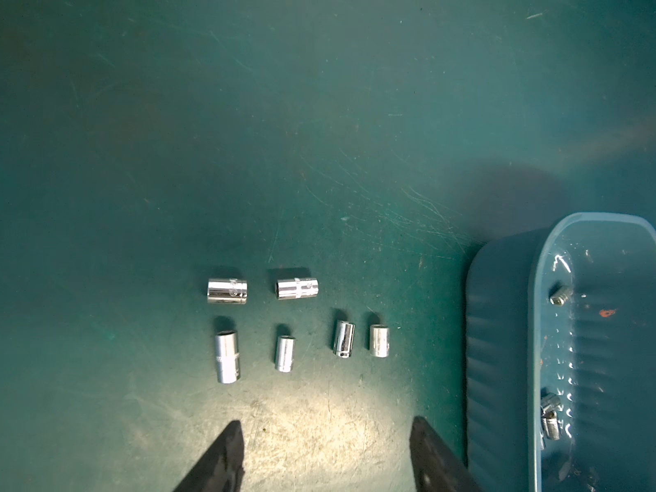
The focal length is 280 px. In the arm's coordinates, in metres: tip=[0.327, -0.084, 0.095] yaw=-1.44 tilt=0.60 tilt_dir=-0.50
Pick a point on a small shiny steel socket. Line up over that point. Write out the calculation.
Small shiny steel socket: pixel (226, 344)
Spot straight below the gripper: (282, 346)
Offset right in the picture ≈ -0.031 m
Offset up in the picture ≈ 0.006 m
Picture right, in the arm's axes = (cos(yaw), sin(yaw)) = (cos(-1.44), sin(-1.44)) = (0.130, -0.991)
Picture up, in the arm's axes = (-sin(yaw), cos(yaw)) = (0.991, 0.130)
Move = offset right × picture right + offset up × picture up = -0.031 × (0.130, -0.991) + 0.006 × (0.991, 0.130) = (0.002, 0.032) m
Goal = tip + move = (0.327, -0.084) + (0.002, 0.032) = (0.329, -0.052) m
Distance to move = √(0.002² + 0.032²) = 0.032 m
Lined up already (within 0.02 m)? 0.032 ≥ 0.02, so no
